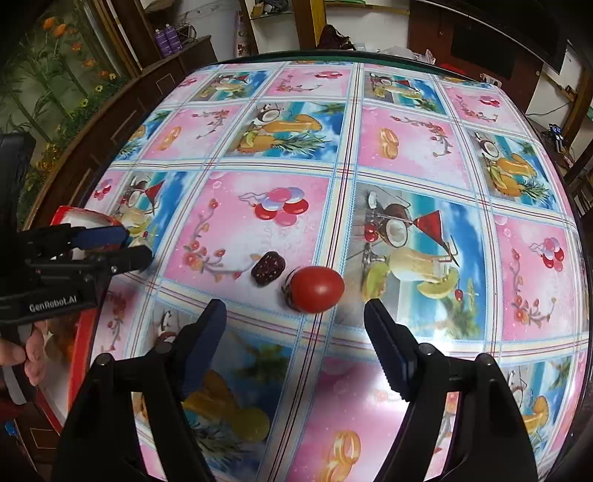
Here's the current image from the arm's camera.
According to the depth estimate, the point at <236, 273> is 16.9 cm from the camera.
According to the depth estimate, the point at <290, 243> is 17.4 cm from the camera.
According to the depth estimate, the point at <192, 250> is 18.4 cm from the camera.
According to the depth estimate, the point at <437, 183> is 17.9 cm from the camera.
